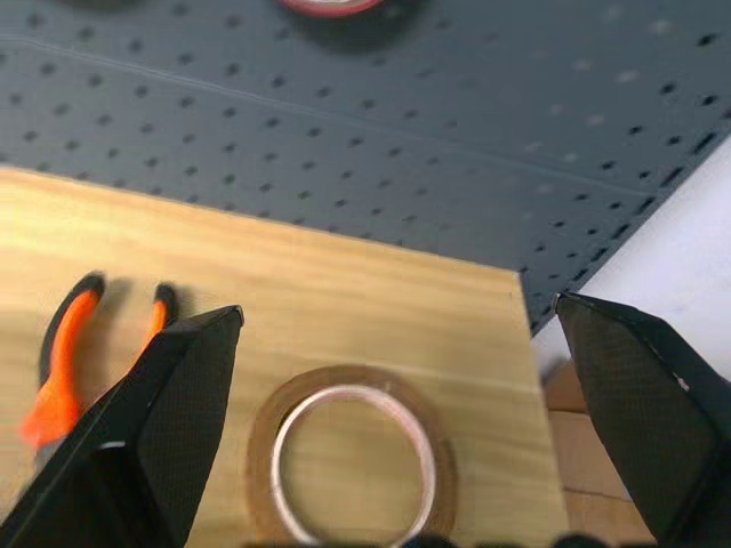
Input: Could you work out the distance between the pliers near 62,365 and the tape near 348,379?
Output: Just about 14.7 centimeters.
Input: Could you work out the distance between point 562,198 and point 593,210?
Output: Just about 2.6 centimeters.
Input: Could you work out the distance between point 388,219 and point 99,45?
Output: Just about 19.0 centimeters.
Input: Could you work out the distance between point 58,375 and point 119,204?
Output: Just about 13.2 centimeters.
